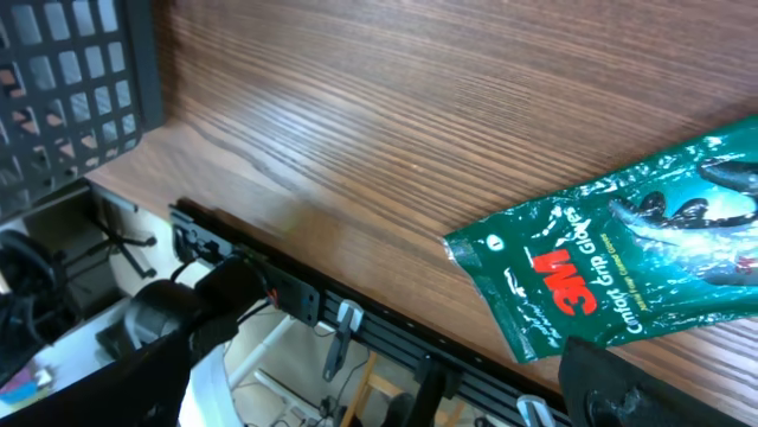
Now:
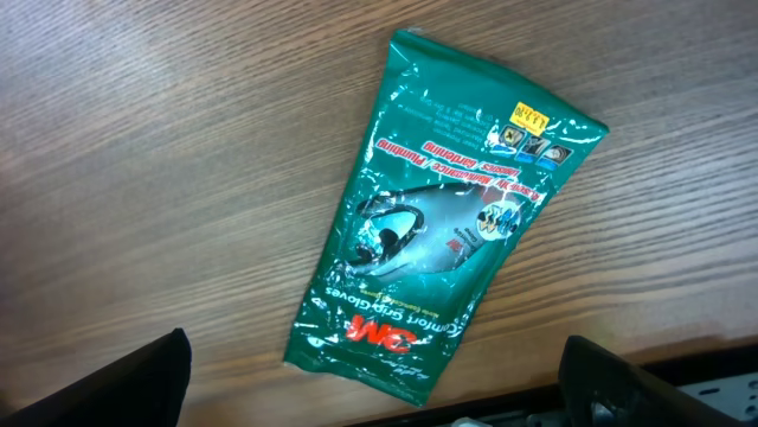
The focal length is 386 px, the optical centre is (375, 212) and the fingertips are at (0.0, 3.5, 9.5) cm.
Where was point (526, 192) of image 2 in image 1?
out of view
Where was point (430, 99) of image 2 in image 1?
out of view
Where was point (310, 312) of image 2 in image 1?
[518, 216]
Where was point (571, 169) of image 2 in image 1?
out of view
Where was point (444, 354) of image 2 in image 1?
[609, 342]
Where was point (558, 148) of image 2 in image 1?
out of view
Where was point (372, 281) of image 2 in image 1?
[618, 235]
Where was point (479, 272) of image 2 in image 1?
[736, 303]
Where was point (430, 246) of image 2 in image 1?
[718, 247]
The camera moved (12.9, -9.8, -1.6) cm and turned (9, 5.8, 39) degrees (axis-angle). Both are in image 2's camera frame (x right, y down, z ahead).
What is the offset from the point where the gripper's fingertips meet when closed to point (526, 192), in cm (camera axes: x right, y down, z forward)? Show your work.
Same point in image 1: out of view, so can't triangulate
Depth by eye ≈ 25.6 cm
Right of the camera = (x - centre x) × depth / focal length = (526 - 375) × 25.6 / 386 = 10.0 cm
Down from the camera = (y - centre y) × depth / focal length = (192 - 212) × 25.6 / 386 = -1.3 cm
From the fingertips = (right, down, depth) - fingertips = (10.0, -1.3, 25.6) - (0.0, 3.5, 9.5) = (10.0, -4.8, 16.1) cm
Is that point where the fingertips would close? no
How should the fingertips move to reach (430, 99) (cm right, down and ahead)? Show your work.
Same point in image 1: out of view, so can't triangulate
Depth by eye ≈ 22.6 cm
Right of the camera = (x - centre x) × depth / focal length = (430 - 375) × 22.6 / 386 = 3.2 cm
Down from the camera = (y - centre y) × depth / focal length = (99 - 212) × 22.6 / 386 = -6.6 cm
From the fingertips = (right, down, depth) - fingertips = (3.2, -6.6, 22.6) - (0.0, 3.5, 9.5) = (3.2, -10.1, 13.1) cm
Is that point where the fingertips would close? no
